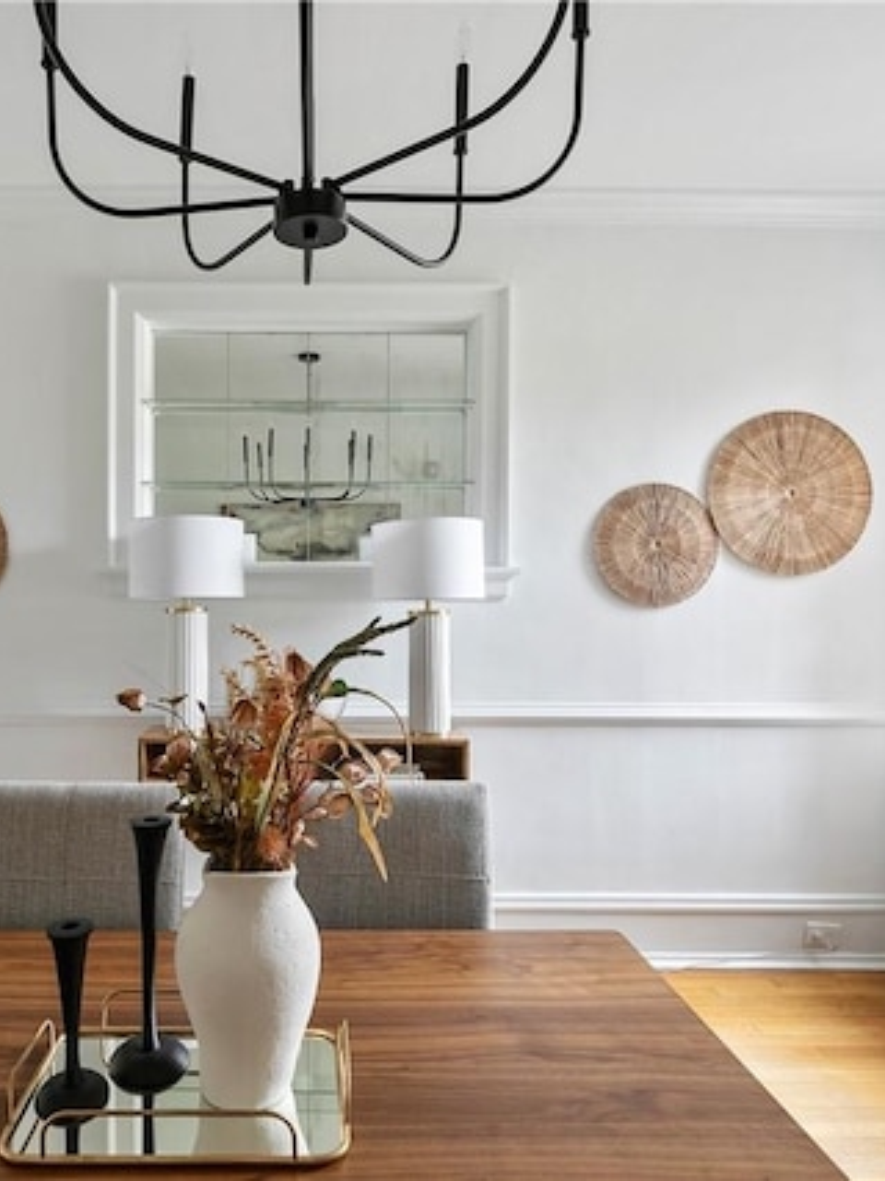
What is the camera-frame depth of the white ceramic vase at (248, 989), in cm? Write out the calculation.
Opposite edges: (248, 872), (248, 1109)
Real size parallel to the image plane ~ 24.7 cm
Size in pixels = 1109 - 872 = 237 px
Focal length ~ 1000 px
Distance from the camera = focal length * real size / size in pixels = 1000 * 24.7 / 237 = 104.2 cm
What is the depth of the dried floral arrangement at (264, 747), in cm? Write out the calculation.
Opposite edges: (121, 706), (393, 706)
Real size parallel to the image plane ~ 28.7 cm
Size in pixels = 393 - 121 = 272 px
Distance from the camera = focal length * real size / size in pixels = 1000 * 28.7 / 272 = 105.5 cm
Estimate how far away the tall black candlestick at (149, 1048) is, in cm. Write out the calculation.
Opposite edges: (170, 816), (143, 1098)
Real size parallel to the image plane ~ 31.5 cm
Size in pixels = sqrt((170 - 143)**2 + (1098 - 816)**2) = 283 px
Distance from the camera = focal length * real size / size in pixels = 1000 * 31.5 / 283 = 111.3 cm
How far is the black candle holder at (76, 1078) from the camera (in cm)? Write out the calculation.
Opposite edges: (84, 919), (68, 1127)
Real size parallel to the image plane ~ 21.7 cm
Size in pixels = sqrt((84 - 68)**2 + (1127 - 919)**2) = 209 px
Distance from the camera = focal length * real size / size in pixels = 1000 * 21.7 / 209 = 103.8 cm
